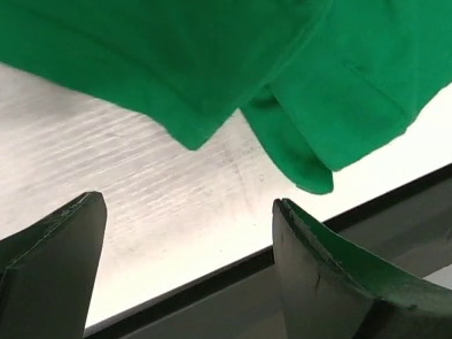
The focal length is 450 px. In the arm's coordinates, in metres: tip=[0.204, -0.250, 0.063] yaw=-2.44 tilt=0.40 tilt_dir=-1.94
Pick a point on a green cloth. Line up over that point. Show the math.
Green cloth: pixel (314, 4)
Where the gripper would land: (148, 122)
Error right in the picture ≈ 0.064 m
Error up in the picture ≈ 0.045 m
Picture right, in the arm's axes = (cos(yaw), sin(yaw)) = (cos(-2.44), sin(-2.44)) = (-0.764, -0.645)
Picture up, in the arm's axes = (-sin(yaw), cos(yaw)) = (0.645, -0.764)
Move = error right × picture right + error up × picture up = 0.064 × (-0.764, -0.645) + 0.045 × (0.645, -0.764) = (-0.020, -0.076) m
New position = tip + move = (0.204, -0.250) + (-0.020, -0.076) = (0.184, -0.326) m
Length of the move = √((-0.020)² + (-0.076)²) = 0.079 m
Already lined up (within 0.02 m)? 0.079 ≥ 0.02, so no
